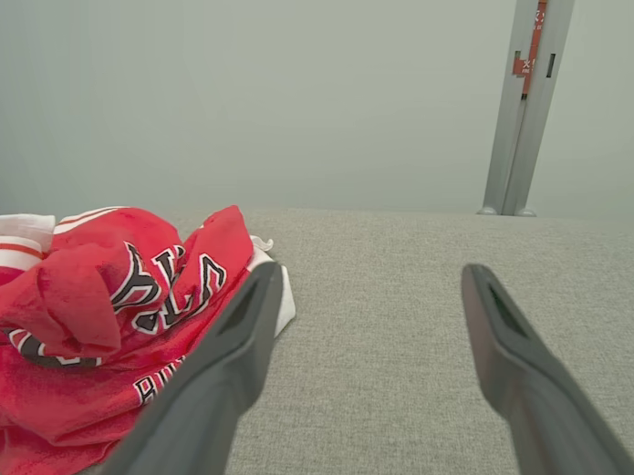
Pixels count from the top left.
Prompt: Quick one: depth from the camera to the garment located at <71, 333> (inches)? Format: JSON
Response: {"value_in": 9}

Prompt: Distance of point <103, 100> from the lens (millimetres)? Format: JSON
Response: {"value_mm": 774}

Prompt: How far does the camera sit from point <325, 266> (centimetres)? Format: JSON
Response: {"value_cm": 38}

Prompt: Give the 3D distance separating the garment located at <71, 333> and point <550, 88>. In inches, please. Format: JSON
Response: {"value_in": 28}

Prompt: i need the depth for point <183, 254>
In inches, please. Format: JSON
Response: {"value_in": 12}

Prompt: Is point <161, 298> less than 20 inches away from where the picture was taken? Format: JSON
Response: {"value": true}

